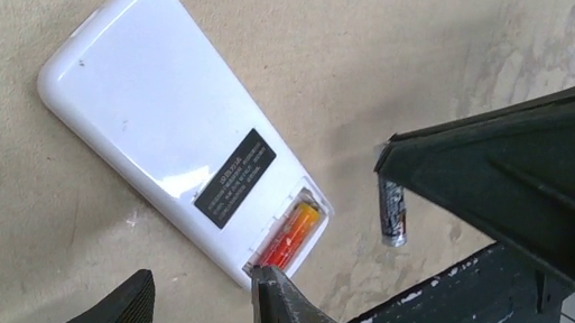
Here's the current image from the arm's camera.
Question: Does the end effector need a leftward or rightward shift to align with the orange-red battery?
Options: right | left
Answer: right

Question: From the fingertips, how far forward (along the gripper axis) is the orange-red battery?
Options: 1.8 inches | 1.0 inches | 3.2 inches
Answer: 1.8 inches

